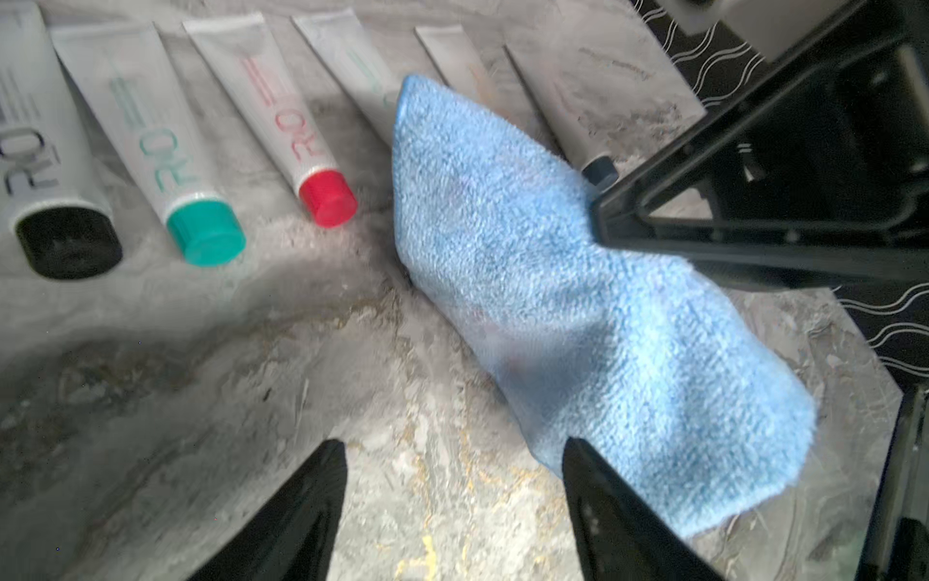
Of the gripper's right or left sides in the wrist camera view, which one has the dark-blue-capped tube at [552, 85]? -> right
If the rule is 'grab the red-capped tube at [280, 110] unless it is closer to the camera than the dark-blue-capped tube at [552, 85]', should the red-capped tube at [280, 110] be grabbed? -> no
Which of the gripper's sides, left or right, faces away from the red-capped tube at [280, 110] from the wrist camera's view? -> right
Which edge of the image, left or right, should be trimmed inward to remove the dark-blue-capped tube at [552, 85] while keeping the red-capped tube at [280, 110]? -> right
